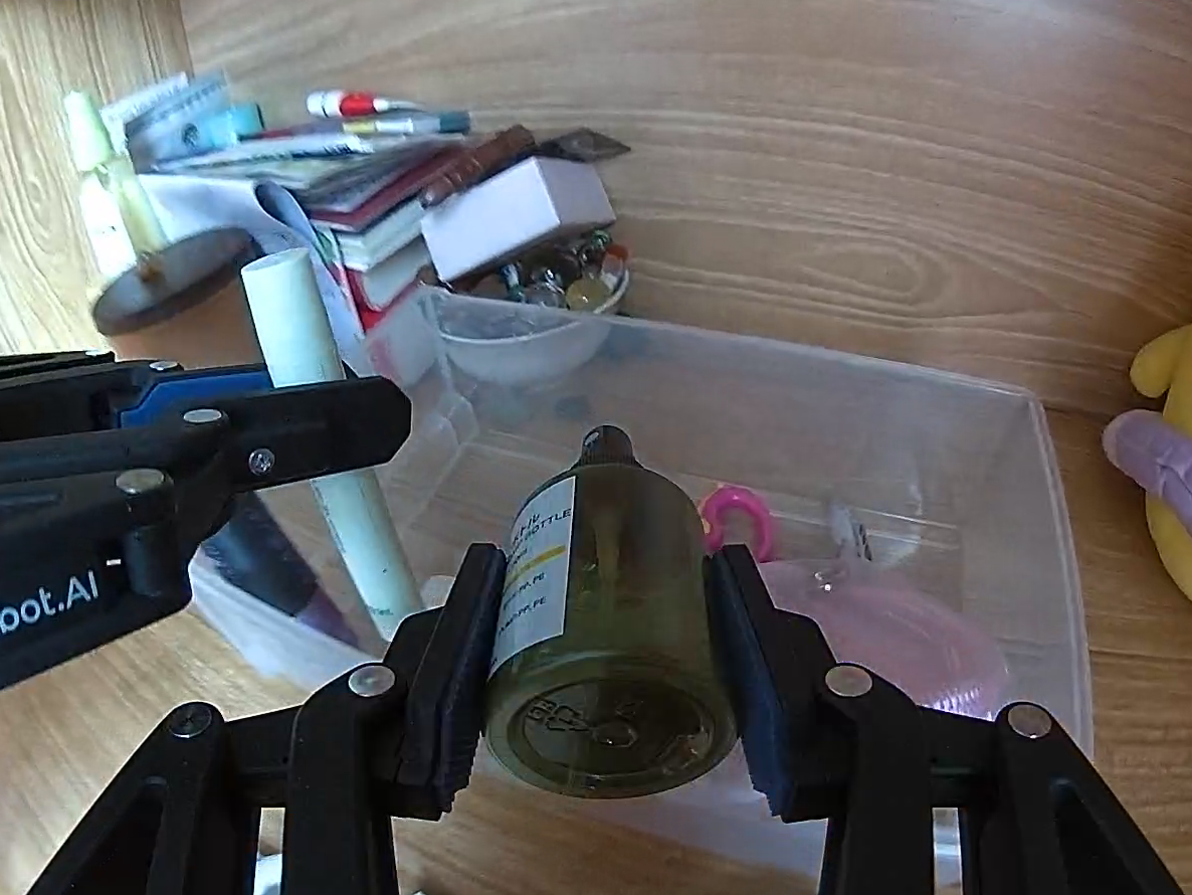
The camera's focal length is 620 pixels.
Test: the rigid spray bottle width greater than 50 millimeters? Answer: no
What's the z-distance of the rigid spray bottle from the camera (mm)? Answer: 86 millimeters
